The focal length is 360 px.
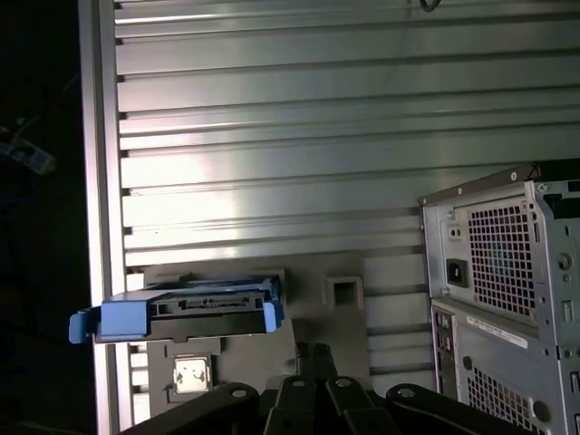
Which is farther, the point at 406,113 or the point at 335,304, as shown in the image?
the point at 406,113

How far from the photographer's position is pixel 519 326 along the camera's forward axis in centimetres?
23.2

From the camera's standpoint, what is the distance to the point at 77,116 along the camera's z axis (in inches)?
46.68

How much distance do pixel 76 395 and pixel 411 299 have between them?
1.235m

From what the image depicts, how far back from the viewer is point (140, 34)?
0.372 meters

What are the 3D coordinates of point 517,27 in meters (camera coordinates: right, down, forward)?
(0.244, -0.209, 0.381)

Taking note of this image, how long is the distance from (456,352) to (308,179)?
0.684ft

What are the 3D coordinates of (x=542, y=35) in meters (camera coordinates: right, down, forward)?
(0.271, -0.201, 0.381)

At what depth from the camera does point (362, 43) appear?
37.6cm

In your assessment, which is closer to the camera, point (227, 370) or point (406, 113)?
point (227, 370)

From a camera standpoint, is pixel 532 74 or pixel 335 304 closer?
pixel 335 304

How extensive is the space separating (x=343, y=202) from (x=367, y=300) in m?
0.102

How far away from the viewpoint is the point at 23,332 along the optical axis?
44.83 inches

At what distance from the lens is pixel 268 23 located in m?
0.375

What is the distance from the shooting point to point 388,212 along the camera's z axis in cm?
36.8

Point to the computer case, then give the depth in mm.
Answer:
(497,273), 263 mm

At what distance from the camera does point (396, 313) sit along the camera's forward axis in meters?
0.363

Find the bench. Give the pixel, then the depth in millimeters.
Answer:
(318, 119), 372 millimeters

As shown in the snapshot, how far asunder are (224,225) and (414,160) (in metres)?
0.207
